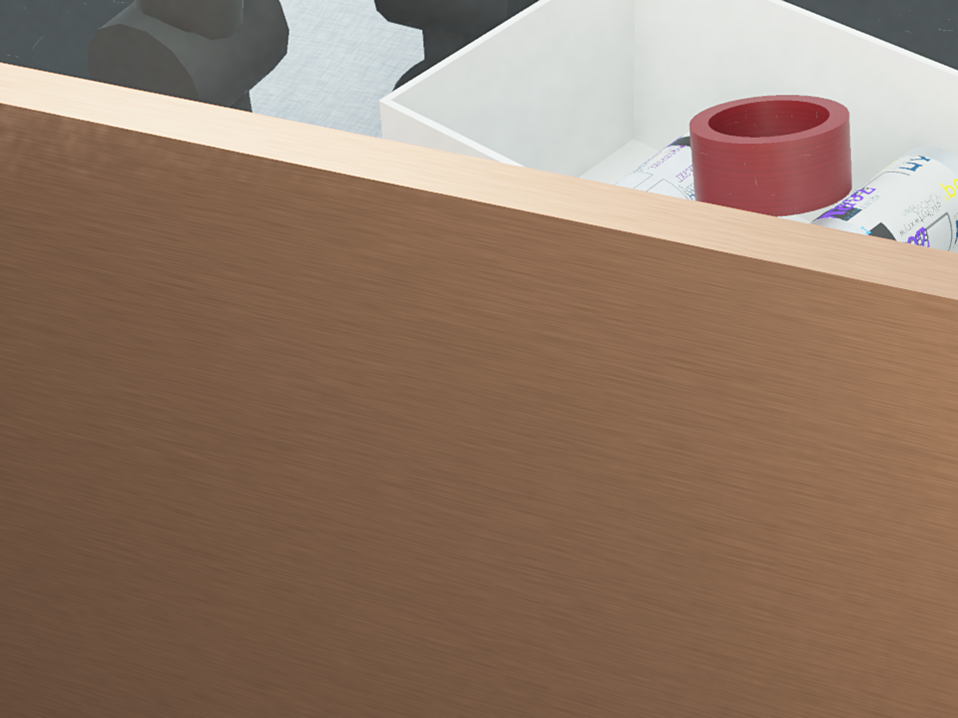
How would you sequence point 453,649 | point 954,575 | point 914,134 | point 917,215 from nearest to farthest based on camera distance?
point 954,575
point 453,649
point 917,215
point 914,134

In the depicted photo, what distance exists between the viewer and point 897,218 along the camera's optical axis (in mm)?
1152

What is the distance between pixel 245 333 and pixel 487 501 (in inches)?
3.89

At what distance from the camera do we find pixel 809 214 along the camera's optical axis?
1.379 metres

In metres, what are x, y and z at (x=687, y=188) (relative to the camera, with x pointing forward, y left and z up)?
(1.283, -0.141, 0.115)

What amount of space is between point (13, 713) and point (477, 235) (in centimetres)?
41.6

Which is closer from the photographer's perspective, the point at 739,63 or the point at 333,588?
the point at 333,588

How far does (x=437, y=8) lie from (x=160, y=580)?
0.719 m

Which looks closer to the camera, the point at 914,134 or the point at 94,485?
the point at 94,485

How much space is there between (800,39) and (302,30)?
1.621 ft

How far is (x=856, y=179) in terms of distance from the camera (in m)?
1.328

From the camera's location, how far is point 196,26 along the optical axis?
1.272 m

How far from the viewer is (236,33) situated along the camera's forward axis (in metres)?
1.300

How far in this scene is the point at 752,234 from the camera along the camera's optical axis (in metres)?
0.537

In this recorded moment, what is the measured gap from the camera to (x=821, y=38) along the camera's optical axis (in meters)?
1.282

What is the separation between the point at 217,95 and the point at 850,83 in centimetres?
43.0

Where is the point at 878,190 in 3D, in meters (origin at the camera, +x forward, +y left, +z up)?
(1.170, -0.247, 0.104)

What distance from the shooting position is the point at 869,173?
1316 millimetres

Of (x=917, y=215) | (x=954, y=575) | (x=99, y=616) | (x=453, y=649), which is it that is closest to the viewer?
(x=954, y=575)

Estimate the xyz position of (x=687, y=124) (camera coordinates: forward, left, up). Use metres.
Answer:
(1.419, -0.156, 0.176)

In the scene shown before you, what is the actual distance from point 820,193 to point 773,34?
0.623 feet

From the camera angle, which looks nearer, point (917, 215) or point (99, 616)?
point (99, 616)

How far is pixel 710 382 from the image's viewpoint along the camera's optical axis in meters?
0.566
